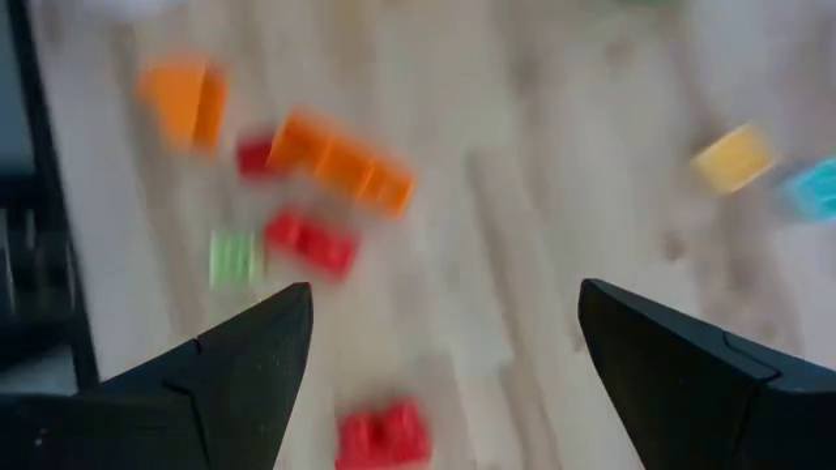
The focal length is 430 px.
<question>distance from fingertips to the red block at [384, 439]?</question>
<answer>0.217 m away.</answer>
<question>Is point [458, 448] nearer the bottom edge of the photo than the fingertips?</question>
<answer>Yes.</answer>
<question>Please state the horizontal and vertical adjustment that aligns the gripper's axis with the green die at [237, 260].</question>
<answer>Move 0.138 m to the left and 0.070 m down.</answer>
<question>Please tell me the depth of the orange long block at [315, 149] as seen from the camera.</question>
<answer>About 0.275 m from the camera.</answer>
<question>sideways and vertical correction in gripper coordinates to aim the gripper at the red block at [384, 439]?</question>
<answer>To line the gripper up with the red block at [384, 439] in its own frame, it should move 0.032 m to the left and 0.176 m down.</answer>
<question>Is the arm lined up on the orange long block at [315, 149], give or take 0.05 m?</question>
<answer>no</answer>
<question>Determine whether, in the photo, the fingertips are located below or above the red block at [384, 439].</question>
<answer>The fingertips appear above the red block at [384, 439] in the photo.</answer>
